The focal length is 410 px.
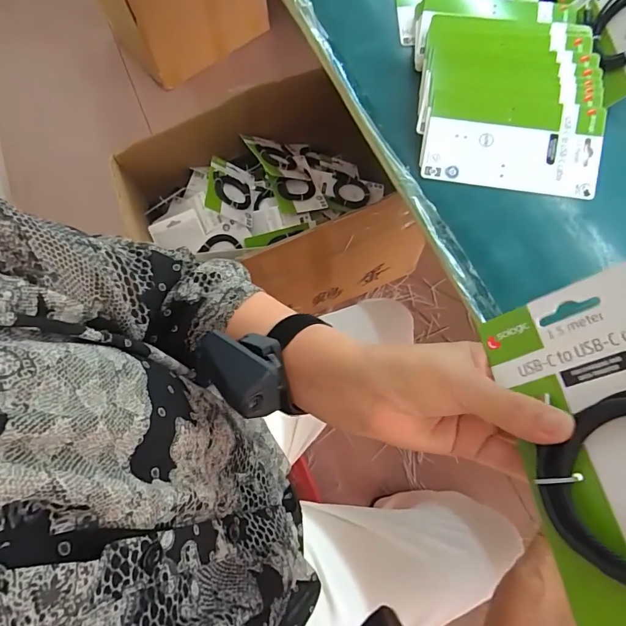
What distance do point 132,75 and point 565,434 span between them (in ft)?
5.816

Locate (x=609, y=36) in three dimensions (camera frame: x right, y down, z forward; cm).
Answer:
(34.1, -31.7, 47.7)

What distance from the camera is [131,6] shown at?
1227 mm

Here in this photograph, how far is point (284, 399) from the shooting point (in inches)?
11.59

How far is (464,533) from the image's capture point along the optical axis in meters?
0.513

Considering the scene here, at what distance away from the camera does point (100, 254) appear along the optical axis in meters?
0.278

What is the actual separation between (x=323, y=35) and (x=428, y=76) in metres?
0.158

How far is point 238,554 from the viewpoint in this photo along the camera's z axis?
11.09 inches

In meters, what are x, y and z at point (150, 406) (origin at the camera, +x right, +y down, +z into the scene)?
(-0.091, 0.053, 0.234)

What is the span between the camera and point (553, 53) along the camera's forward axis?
1.510 feet

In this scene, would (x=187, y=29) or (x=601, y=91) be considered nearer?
(x=601, y=91)

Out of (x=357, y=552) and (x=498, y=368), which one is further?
(x=357, y=552)

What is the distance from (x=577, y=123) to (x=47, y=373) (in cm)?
53.5

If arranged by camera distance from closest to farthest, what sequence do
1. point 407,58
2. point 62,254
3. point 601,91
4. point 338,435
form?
point 62,254 → point 601,91 → point 407,58 → point 338,435

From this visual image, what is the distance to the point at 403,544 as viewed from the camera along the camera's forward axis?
1.684 ft

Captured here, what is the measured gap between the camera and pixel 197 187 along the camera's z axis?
2.963 ft

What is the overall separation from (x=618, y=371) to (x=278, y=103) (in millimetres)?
856

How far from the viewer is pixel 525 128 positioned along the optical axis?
17.89 inches

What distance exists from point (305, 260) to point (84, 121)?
2162mm

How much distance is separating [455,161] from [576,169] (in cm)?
12.8

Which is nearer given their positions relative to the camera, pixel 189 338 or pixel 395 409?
pixel 395 409

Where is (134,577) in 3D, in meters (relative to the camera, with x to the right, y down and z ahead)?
(-0.084, 0.123, 0.194)

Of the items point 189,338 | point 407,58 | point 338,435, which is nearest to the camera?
point 189,338
